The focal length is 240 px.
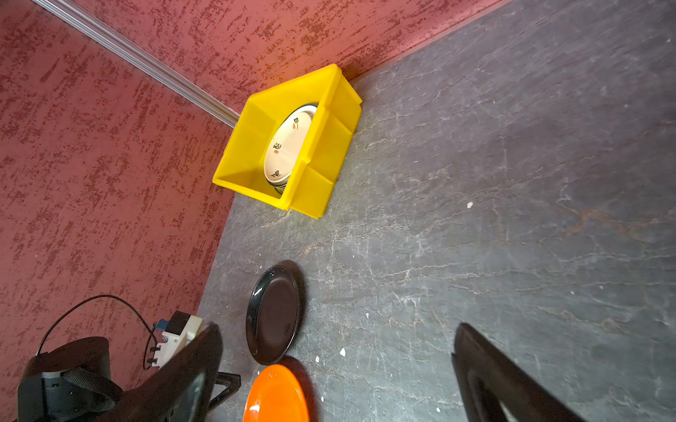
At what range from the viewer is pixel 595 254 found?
19.9 cm

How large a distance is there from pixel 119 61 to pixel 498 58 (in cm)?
82.3

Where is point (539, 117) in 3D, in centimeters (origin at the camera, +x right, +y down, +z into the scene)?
(22.5, -9.0, 25.9)

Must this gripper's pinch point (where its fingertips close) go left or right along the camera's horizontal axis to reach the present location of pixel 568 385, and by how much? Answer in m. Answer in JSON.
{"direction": "right", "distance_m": 0.184}

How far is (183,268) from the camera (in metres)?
0.673

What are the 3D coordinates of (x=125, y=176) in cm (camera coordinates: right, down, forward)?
(-52.1, -6.6, 59.3)

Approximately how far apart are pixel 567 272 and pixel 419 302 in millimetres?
135

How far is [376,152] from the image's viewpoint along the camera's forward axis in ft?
1.317

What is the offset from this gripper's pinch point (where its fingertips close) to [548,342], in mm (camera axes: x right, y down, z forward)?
(182, 58, 106)

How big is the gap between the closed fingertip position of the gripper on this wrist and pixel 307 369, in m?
0.313

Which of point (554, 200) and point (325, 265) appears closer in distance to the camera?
point (554, 200)

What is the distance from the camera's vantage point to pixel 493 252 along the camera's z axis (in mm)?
247

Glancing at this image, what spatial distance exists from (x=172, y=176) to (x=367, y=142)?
57.0cm

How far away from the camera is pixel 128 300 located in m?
0.584

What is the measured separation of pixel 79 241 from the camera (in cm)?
52.8

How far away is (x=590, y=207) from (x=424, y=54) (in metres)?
0.320

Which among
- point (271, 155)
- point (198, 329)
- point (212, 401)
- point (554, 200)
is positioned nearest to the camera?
point (554, 200)

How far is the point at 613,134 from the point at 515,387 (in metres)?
0.280

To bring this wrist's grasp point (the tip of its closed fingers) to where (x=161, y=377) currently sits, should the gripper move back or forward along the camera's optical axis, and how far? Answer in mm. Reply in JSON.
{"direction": "back", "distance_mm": 25}

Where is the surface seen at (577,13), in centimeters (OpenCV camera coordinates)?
(27.6, -20.3, 26.8)

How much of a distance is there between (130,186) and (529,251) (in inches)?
31.38

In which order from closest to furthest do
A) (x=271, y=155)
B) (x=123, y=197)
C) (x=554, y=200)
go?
1. (x=554, y=200)
2. (x=271, y=155)
3. (x=123, y=197)

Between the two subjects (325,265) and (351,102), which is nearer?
(325,265)

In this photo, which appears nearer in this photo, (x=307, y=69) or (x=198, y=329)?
(x=198, y=329)

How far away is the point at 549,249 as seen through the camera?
218 millimetres

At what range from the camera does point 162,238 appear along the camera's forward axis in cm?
64.2

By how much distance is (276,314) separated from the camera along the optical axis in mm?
423
